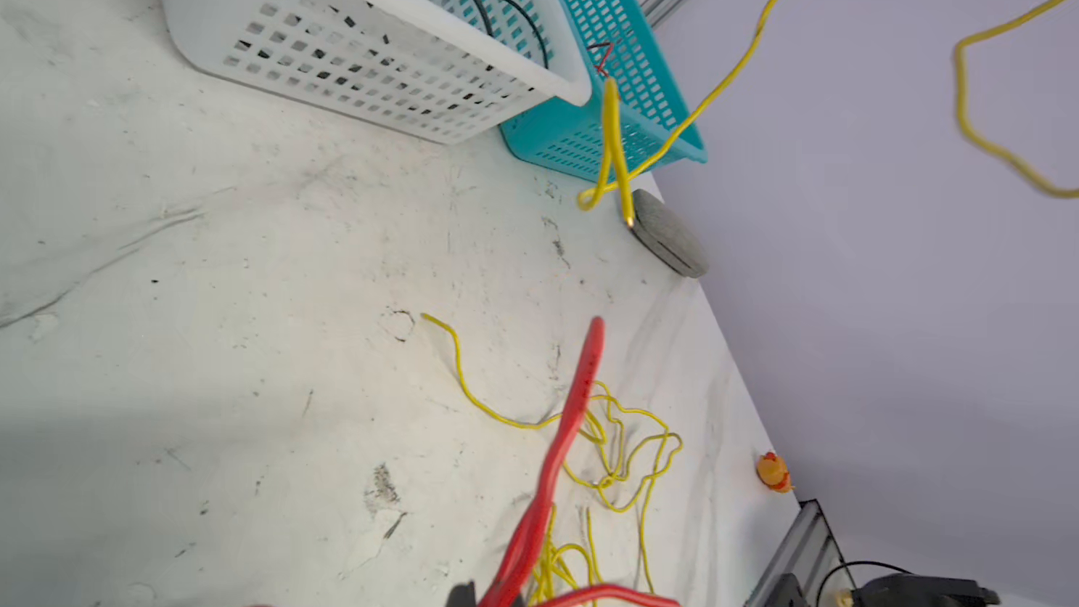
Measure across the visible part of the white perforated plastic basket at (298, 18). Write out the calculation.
Actual size: about 24.7 cm
Edge pixels: (168, 25), (570, 25)
Apparent size = 570 - 168 = 402 px
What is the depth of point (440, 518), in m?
0.247
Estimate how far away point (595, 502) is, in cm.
34.0
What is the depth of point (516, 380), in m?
0.330
